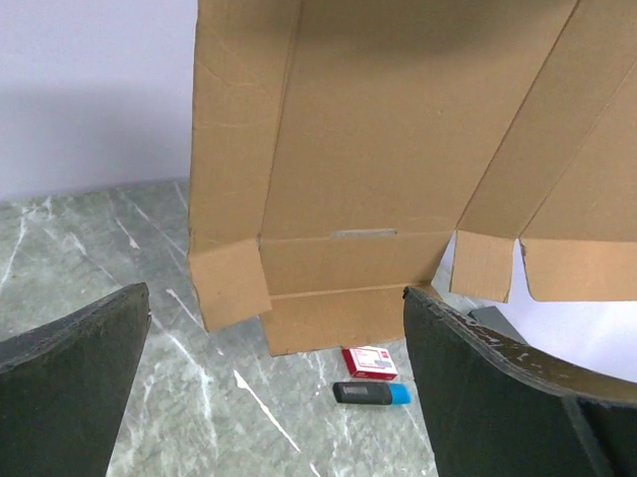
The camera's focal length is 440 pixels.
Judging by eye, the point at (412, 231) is 373 mm from the camera.
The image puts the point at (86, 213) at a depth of 473 mm.
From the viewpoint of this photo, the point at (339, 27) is 237 mm away.
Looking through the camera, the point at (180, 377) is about 395 mm away.
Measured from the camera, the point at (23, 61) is 357 mm away.
